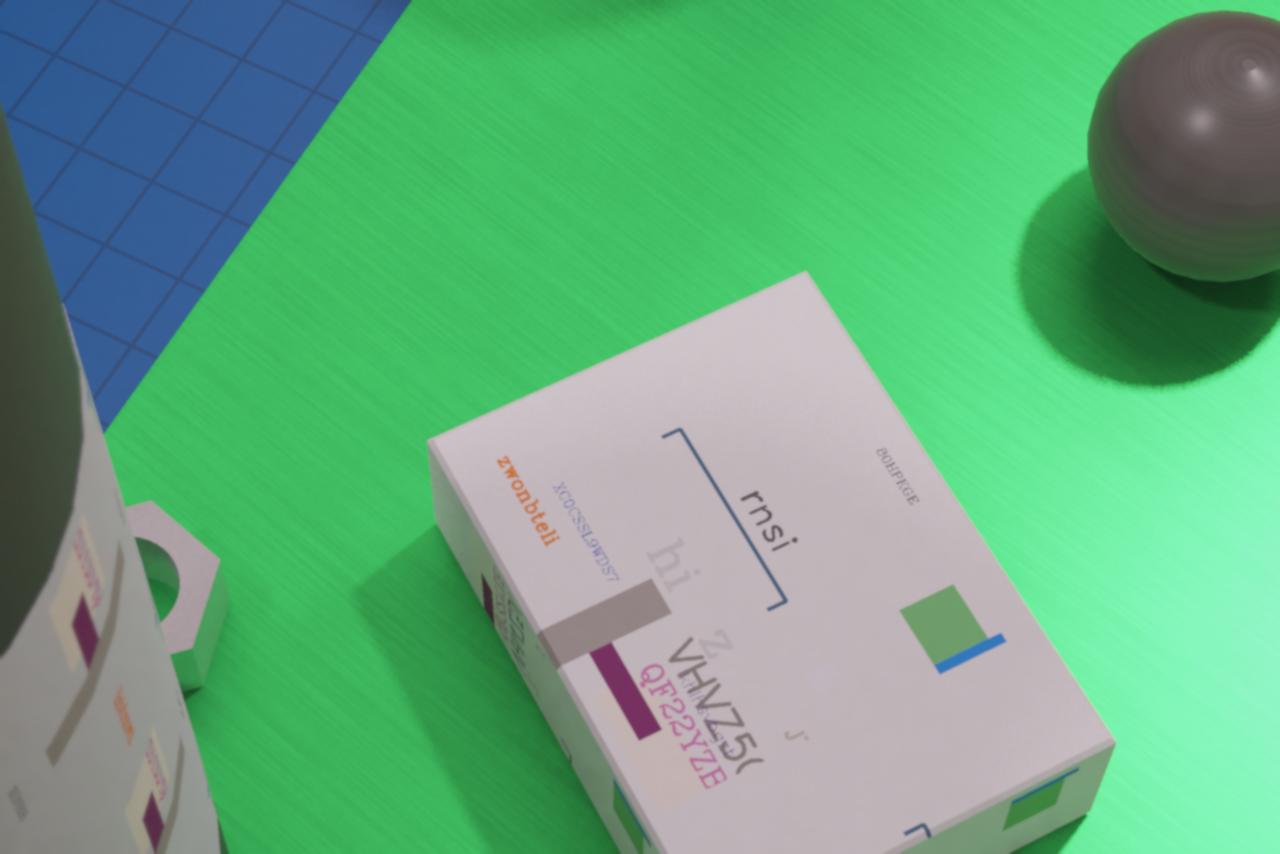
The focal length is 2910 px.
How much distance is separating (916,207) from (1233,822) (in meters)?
0.116

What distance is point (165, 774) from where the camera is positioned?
333 mm

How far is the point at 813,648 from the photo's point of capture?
41.1 centimetres

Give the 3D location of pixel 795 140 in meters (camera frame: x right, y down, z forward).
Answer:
(0.026, -0.048, 0.487)

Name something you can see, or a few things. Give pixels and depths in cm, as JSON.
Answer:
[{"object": "box", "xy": [763, 602], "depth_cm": 41.5}]

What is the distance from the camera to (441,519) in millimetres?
444

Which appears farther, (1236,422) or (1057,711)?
(1236,422)

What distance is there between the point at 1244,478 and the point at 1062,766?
0.247 ft

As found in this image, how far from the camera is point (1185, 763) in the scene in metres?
0.432

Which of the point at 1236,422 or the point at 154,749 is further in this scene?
the point at 1236,422

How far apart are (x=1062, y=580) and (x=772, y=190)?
8.4cm

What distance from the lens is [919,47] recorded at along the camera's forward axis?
1.631 feet

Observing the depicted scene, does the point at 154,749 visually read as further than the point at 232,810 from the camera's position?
No

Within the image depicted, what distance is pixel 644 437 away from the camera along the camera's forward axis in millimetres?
428

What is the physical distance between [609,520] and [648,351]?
0.096 ft

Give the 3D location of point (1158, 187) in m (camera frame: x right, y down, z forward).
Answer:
(0.080, -0.037, 0.446)

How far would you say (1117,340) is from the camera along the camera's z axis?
468 millimetres

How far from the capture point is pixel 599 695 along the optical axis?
40.7cm
